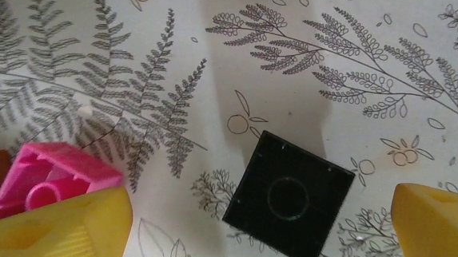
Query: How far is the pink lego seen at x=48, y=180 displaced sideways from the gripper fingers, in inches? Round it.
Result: 3 in left.
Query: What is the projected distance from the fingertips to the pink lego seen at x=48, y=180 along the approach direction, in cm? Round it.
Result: Around 2 cm.
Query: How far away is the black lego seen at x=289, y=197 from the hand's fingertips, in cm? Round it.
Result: Around 1 cm.
